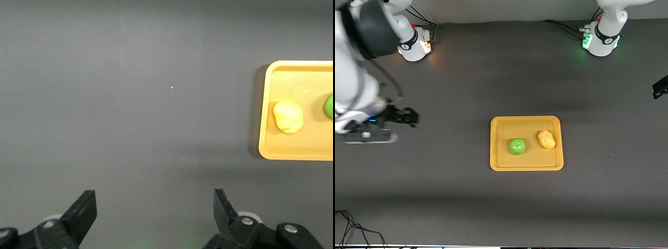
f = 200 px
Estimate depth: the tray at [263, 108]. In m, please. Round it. 0.53 m.
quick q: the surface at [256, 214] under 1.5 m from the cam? Yes.
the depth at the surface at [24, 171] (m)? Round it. 0.62 m.
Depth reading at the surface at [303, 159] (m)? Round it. 0.55 m.
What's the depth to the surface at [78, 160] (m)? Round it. 0.61 m.
